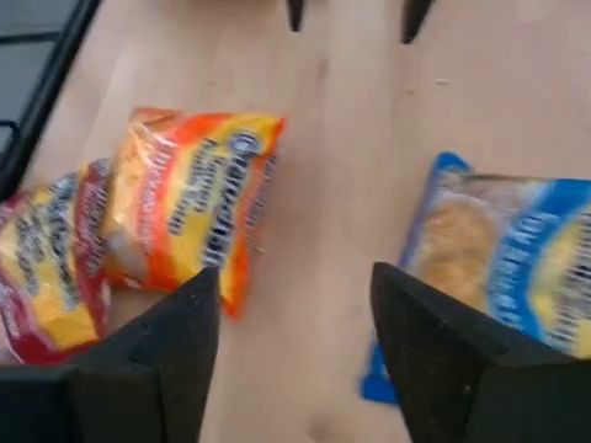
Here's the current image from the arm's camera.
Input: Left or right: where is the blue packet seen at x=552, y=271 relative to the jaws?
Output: Hmm, right.
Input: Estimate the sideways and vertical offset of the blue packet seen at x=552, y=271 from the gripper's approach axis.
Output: The gripper should go 12.1 cm to the right and 2.7 cm down.
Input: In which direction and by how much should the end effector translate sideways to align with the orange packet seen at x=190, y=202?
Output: It comes to 4.8 cm to the left.
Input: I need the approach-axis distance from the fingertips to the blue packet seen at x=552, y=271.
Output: Approximately 6.3 cm.
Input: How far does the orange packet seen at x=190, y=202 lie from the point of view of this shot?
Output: Close to 22.1 cm.
